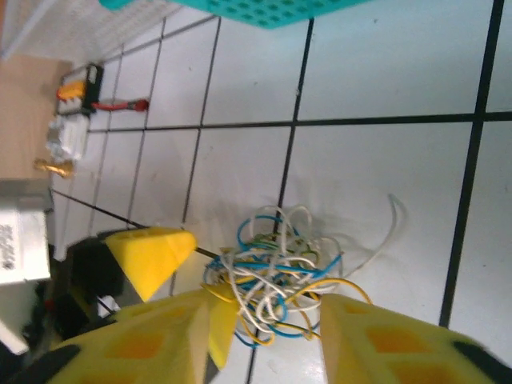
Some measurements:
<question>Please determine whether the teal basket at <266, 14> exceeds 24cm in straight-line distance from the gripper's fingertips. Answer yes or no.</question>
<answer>No.</answer>
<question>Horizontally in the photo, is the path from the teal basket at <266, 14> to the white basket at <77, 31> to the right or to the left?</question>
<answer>left</answer>
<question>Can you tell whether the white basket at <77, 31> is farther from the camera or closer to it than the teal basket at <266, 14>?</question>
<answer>farther</answer>
